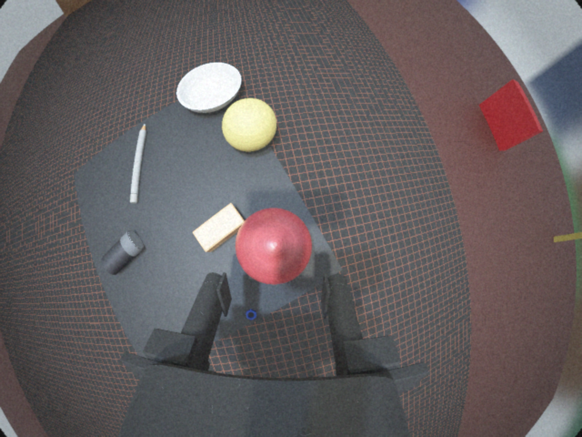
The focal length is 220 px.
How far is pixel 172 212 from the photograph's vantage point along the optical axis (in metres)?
0.220

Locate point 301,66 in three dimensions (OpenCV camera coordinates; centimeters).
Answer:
(1.5, -21.8, 26.9)

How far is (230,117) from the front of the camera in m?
0.190

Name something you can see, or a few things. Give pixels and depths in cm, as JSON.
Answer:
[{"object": "bowl", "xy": [209, 87], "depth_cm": 24.5}, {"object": "pen", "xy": [137, 166], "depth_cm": 21.5}, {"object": "block", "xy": [218, 228], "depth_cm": 20.2}, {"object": "nut", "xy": [253, 311], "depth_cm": 20.9}, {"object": "battery", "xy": [122, 252], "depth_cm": 18.3}, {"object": "ball", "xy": [273, 246], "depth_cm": 16.0}]

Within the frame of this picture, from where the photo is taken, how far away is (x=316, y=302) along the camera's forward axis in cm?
22.2

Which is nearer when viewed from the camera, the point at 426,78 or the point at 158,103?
the point at 158,103

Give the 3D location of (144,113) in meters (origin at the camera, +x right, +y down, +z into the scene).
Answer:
(-0.200, -0.143, 0.235)

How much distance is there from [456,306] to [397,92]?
13.04 inches

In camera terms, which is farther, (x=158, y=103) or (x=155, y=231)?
(x=158, y=103)

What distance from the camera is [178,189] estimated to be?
0.225m

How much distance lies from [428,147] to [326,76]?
0.180 metres

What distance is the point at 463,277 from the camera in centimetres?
24.6

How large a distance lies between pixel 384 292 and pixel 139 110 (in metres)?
0.395

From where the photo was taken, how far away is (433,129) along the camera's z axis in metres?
1.125

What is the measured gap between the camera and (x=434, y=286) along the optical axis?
239 mm

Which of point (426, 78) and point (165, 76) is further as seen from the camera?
point (426, 78)

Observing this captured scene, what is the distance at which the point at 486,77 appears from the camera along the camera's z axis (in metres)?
1.413

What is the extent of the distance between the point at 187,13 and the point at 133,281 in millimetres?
489
